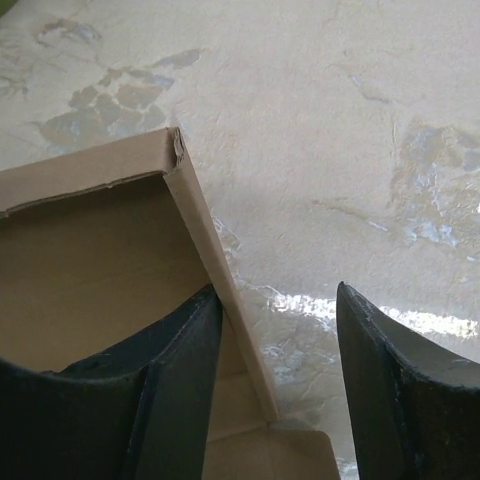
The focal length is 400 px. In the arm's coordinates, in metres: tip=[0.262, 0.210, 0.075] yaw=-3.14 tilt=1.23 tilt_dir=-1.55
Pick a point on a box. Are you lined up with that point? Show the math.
Box: at (80, 247)
Spot straight below the gripper: (288, 321)
Offset right in the picture ≈ -0.071 m
Offset up in the picture ≈ 0.014 m
Picture right, in the arm's axes = (cos(yaw), sin(yaw)) = (cos(-3.14), sin(-3.14)) = (-1.000, -0.002)
Picture up, in the arm's axes = (-sin(yaw), cos(yaw)) = (0.002, -1.000)
Move = offset right * picture right + offset up * picture up = -0.071 * (-1.000, -0.002) + 0.014 * (0.002, -1.000) = (0.071, -0.014) m
Goal = tip + move = (0.262, 0.210) + (0.071, -0.014) = (0.333, 0.196) m
Length of the move = sqrt(0.071^2 + (-0.014)^2) = 0.072 m
Lined up (within 0.02 m)? 0.072 >= 0.02, so no
